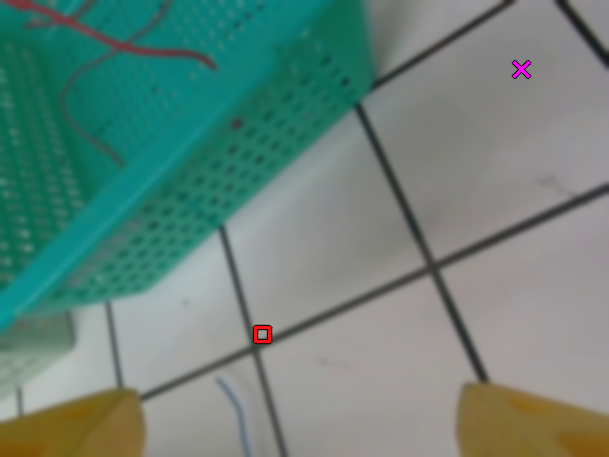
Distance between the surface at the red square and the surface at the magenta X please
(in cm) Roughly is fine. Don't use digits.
eighteen centimetres

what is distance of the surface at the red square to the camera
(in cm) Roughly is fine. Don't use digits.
twenty-four centimetres

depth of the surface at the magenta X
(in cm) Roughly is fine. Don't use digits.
twenty-one centimetres

